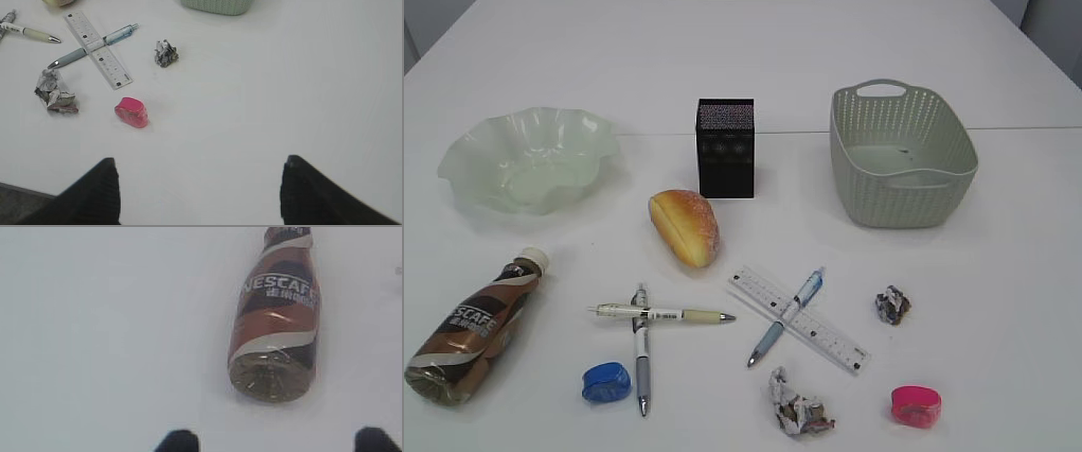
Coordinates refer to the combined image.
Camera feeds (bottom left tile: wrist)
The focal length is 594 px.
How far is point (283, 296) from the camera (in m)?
0.392
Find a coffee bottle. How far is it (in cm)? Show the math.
Location: (275, 306)
Opposite edges: (238, 301), (320, 311)
Apparent span = √((320 - 238)² + (311 - 301)²) = 83 px
Real span ≈ 5.6 cm
Distance = focal length × real span / apparent span = 594 × 5.6 / 83 = 40.1 cm
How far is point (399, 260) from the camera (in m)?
0.493
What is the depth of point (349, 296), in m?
0.467
